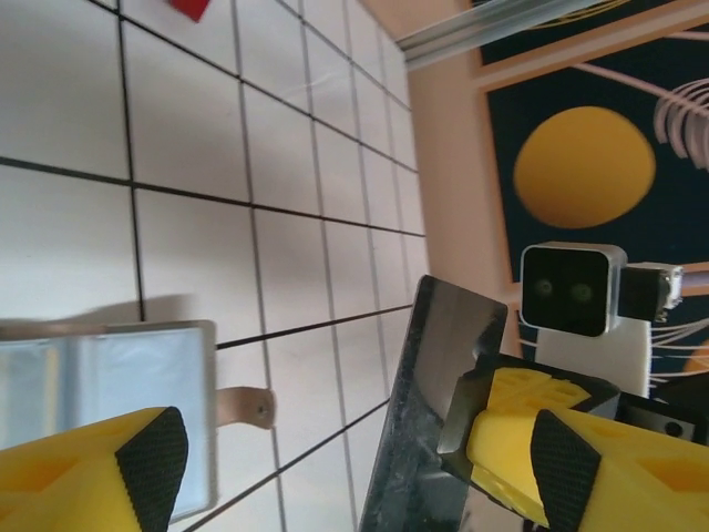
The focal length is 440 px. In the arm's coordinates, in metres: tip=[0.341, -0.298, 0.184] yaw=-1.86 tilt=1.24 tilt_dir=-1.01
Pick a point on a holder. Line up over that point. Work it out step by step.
Holder: pixel (105, 382)
Going straight down, the gripper lands: left of the image
Offset right in the image ≈ 0.045 m
Offset up in the image ≈ 0.017 m
Image right, in the arm's axes = (cos(yaw), sin(yaw)) = (cos(-1.86), sin(-1.86)) = (-0.285, -0.958)
Image up, in the arm's axes = (-sin(yaw), cos(yaw)) = (0.958, -0.285)
Move = offset right × image right + offset up × image up = 0.045 × (-0.285, -0.958) + 0.017 × (0.958, -0.285) = (0.003, -0.048) m
Target = tip + move = (0.341, -0.298) + (0.003, -0.048) = (0.344, -0.346) m
Length of the move = √(0.003² + (-0.048)²) = 0.048 m
Lined up to begin with (within 0.02 m)? 0.048 ≥ 0.02, so no
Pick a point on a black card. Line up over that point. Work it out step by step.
Black card: pixel (438, 432)
Going straight down, the gripper lands: left of the image
Offset right in the image ≈ 0.057 m
Offset up in the image ≈ -0.003 m
Image right, in the arm's axes = (cos(yaw), sin(yaw)) = (cos(-1.86), sin(-1.86)) = (-0.285, -0.958)
Image up, in the arm's axes = (-sin(yaw), cos(yaw)) = (0.958, -0.285)
Move = offset right × image right + offset up × image up = 0.057 × (-0.285, -0.958) + (-0.003) × (0.958, -0.285) = (-0.019, -0.054) m
Target = tip + move = (0.341, -0.298) + (-0.019, -0.054) = (0.322, -0.352) m
Length of the move = √((-0.019)² + (-0.054)²) = 0.057 m
Lined up to begin with (within 0.02 m)? 0.057 ≥ 0.02, so no
